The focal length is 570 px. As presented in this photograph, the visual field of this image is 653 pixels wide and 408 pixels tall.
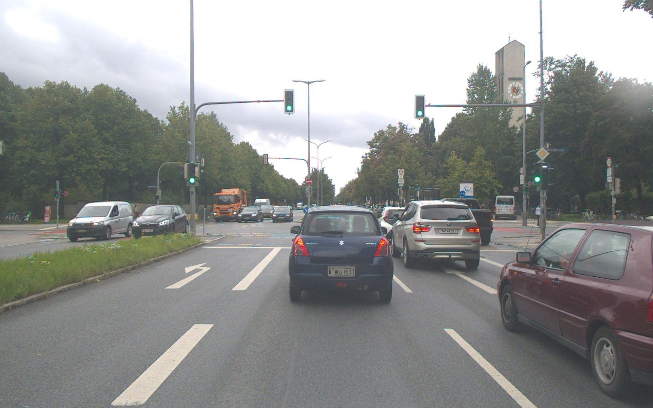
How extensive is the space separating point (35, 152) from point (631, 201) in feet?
211

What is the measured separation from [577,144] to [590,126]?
11.5 ft

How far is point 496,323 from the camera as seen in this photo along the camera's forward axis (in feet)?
24.5

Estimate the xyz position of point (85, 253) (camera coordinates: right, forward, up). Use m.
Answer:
(-4.94, 11.66, -0.97)

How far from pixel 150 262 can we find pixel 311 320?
7.59 metres

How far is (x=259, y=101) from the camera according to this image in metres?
24.4

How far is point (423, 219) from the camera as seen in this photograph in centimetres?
1360

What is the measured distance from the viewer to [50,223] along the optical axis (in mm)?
54485

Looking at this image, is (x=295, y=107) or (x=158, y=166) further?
(x=158, y=166)

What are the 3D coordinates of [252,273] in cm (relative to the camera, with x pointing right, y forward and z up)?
(-167, 1278, -150)

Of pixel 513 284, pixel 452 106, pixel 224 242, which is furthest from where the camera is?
pixel 452 106

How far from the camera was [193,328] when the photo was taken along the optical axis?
6983mm

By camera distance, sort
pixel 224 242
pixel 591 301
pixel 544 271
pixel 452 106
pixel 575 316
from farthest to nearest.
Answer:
pixel 452 106 > pixel 224 242 > pixel 544 271 > pixel 575 316 > pixel 591 301

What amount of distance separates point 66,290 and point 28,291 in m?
1.17

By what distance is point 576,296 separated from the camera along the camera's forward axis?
17.3ft

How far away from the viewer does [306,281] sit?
8472mm

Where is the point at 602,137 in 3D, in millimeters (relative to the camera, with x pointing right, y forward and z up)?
(27174, 55324, 6213)

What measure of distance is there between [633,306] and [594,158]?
57.3 meters

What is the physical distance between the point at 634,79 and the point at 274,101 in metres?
72.5

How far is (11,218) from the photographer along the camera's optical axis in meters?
54.9

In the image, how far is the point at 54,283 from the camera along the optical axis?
381 inches

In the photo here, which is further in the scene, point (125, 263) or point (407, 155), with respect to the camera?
point (407, 155)

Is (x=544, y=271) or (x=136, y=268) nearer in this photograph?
(x=544, y=271)
